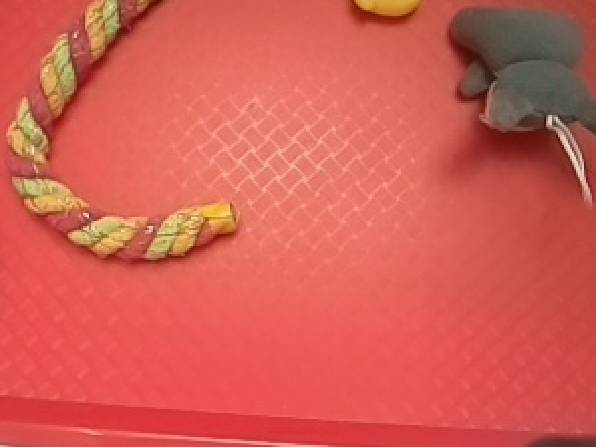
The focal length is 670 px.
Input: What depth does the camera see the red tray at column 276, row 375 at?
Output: ~29.0 cm
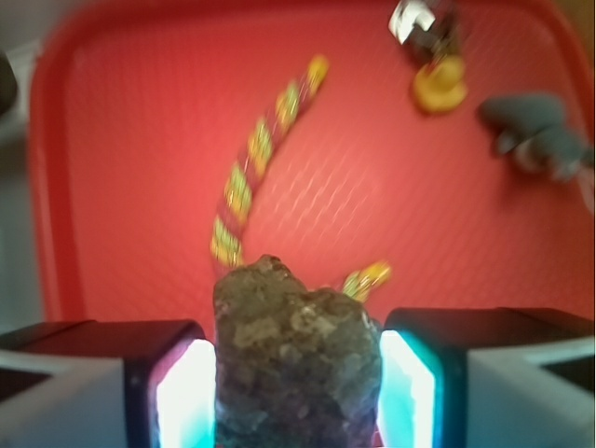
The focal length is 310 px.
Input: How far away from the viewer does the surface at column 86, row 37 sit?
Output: ~19.9 cm
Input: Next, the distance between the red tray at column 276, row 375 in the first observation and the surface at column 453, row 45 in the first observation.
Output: ~17.3 cm
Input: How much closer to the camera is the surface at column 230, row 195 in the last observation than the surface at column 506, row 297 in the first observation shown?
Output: 12.0 cm
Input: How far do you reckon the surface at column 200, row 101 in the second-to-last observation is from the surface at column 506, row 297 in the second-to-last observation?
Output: ~16.4 cm
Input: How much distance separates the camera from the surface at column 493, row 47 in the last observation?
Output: ~21.4 cm
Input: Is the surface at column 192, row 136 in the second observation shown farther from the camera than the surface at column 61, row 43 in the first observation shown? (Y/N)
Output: N
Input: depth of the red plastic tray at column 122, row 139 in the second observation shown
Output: ~19.7 cm
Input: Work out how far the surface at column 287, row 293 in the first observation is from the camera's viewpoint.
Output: ~29.7 cm
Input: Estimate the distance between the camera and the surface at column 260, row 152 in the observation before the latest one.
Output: ~30.6 cm
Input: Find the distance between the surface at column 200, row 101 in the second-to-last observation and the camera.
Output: ~30.7 cm
